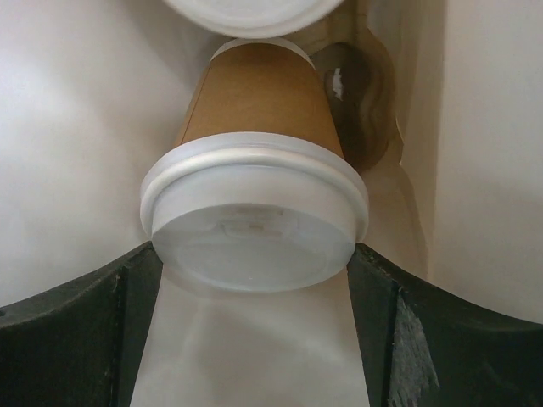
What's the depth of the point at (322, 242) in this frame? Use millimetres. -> ~128 mm
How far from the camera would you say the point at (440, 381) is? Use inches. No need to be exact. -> ~3 in
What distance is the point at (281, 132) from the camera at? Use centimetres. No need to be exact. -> ~13 cm
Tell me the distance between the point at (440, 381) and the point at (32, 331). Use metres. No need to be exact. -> ~0.08 m
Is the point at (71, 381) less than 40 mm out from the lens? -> no
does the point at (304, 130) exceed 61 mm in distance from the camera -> yes
